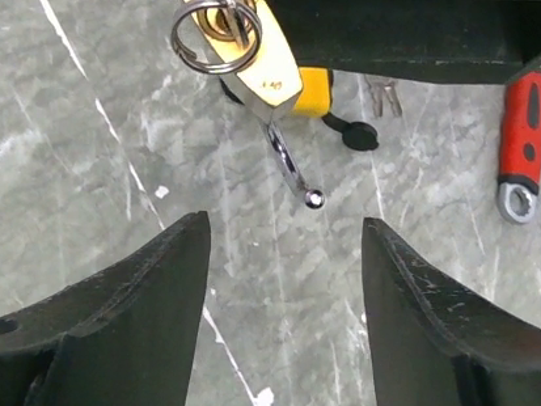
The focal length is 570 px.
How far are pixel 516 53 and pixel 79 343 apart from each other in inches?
4.64

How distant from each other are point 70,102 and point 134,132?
0.036 metres

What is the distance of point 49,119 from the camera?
29.9 centimetres

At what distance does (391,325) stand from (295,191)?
0.248m

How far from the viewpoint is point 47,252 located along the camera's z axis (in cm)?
28.6

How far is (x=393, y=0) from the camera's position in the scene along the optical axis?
0.130 m

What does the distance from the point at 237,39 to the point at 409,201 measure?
0.295 meters

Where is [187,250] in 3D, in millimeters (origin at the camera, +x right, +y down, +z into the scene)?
(-18, 10, 125)

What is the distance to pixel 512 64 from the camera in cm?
13.5

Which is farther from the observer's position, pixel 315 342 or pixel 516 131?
pixel 516 131

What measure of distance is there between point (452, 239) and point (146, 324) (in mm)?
321

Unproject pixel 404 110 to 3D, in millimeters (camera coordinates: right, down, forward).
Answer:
(94, -65, 389)

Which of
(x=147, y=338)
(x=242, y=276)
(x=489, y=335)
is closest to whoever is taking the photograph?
(x=489, y=335)

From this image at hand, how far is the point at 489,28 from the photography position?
133mm

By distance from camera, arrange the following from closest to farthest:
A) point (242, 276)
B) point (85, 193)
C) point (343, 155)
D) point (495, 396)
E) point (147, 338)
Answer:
1. point (495, 396)
2. point (147, 338)
3. point (85, 193)
4. point (242, 276)
5. point (343, 155)

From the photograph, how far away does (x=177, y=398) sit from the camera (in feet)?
0.392

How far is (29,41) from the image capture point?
30.3cm

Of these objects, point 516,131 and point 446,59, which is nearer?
point 446,59

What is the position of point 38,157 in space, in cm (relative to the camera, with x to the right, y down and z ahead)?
(-11.7, -2.3, 29.3)

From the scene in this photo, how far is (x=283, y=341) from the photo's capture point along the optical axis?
32.2 cm

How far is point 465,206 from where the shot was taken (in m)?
0.392

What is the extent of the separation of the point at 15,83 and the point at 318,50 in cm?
22.2

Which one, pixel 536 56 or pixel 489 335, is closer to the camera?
pixel 489 335
